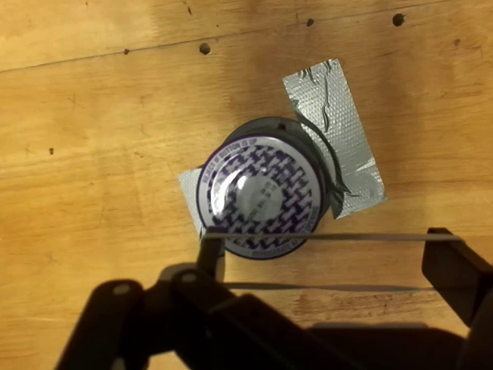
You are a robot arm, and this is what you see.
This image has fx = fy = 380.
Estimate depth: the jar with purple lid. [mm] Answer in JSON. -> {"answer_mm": 191}
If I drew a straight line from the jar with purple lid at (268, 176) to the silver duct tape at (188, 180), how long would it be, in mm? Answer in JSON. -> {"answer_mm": 155}
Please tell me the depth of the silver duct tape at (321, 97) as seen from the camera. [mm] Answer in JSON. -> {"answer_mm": 313}
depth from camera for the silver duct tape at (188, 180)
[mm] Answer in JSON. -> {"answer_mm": 332}
